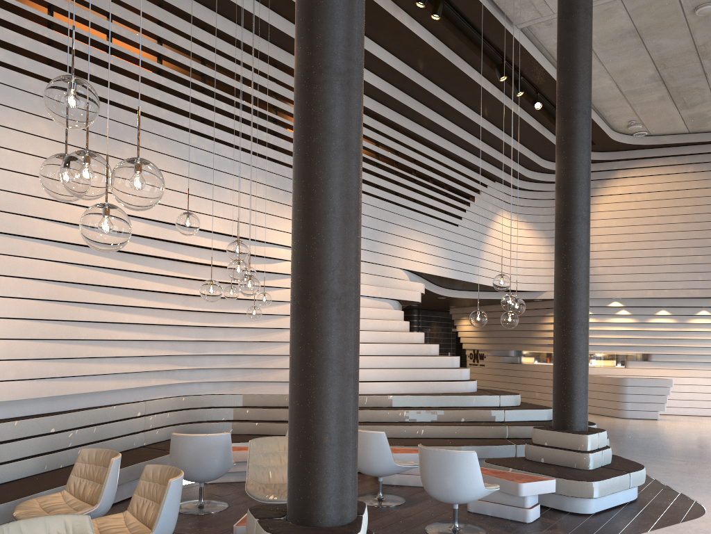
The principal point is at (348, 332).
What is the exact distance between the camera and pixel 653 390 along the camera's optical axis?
1360 cm

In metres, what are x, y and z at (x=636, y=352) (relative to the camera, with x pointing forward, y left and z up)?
(14.54, -6.84, -0.45)

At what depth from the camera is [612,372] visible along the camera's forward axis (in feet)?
48.6

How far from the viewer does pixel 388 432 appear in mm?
8042

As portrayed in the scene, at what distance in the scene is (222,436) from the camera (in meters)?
5.79

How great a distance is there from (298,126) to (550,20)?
22.8 feet

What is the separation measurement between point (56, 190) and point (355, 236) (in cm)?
150

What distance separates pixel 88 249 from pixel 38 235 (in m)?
0.53

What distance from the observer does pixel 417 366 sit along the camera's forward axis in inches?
355

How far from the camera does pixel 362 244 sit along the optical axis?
9438 mm

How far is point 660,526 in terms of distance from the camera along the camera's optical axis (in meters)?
5.61

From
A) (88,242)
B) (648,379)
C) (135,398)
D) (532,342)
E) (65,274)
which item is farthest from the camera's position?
(532,342)

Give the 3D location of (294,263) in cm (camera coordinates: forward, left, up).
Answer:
(321, 29, 36)

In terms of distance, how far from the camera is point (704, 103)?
1134 centimetres

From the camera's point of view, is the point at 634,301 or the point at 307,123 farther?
the point at 634,301

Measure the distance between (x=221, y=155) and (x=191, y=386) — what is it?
2935mm

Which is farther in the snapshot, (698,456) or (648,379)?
(648,379)

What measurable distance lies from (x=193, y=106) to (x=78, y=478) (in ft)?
13.7

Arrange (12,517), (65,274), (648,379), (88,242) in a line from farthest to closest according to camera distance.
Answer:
(648,379) → (65,274) → (12,517) → (88,242)

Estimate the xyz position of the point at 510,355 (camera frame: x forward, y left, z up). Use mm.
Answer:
(17418, -4618, -634)

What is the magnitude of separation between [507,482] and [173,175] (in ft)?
15.3

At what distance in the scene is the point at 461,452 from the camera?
505cm

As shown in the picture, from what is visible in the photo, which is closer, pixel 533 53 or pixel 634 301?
pixel 533 53
